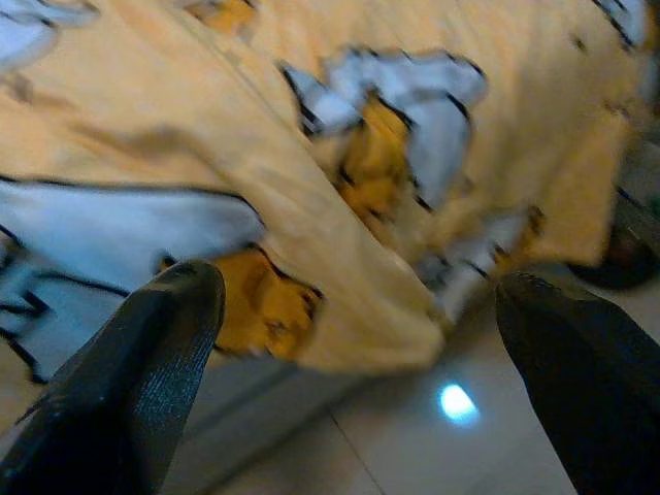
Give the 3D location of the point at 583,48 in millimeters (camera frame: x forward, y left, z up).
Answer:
(455, -277, 216)

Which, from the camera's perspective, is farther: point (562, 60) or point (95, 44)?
point (562, 60)

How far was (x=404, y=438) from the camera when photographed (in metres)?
0.802

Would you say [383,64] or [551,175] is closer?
[383,64]

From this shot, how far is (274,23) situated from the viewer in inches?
13.10

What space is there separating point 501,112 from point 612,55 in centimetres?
19.6

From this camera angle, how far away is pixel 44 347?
0.890 feet

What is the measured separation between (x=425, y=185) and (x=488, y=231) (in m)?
0.187

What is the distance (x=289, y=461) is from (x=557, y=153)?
700mm

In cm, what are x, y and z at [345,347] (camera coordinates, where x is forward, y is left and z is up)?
(37.1, -1.5, -8.8)

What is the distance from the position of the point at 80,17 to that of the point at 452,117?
1.003 ft

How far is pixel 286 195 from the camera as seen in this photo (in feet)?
0.961

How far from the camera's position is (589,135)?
54.7 cm

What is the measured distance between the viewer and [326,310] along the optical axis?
340 mm

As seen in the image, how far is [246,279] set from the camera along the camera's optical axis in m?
0.319

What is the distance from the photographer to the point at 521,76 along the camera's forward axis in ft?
1.355

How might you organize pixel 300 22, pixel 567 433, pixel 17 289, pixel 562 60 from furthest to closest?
pixel 562 60 > pixel 300 22 > pixel 17 289 > pixel 567 433

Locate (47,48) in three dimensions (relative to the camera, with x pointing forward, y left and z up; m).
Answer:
(0.283, 0.189, 0.134)

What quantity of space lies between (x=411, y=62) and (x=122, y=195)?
25.6 centimetres

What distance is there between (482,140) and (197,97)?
0.280 metres

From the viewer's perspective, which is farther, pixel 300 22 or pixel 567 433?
pixel 300 22

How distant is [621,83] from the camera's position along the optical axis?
52.3cm

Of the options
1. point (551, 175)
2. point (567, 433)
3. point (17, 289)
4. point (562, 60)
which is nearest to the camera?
point (567, 433)
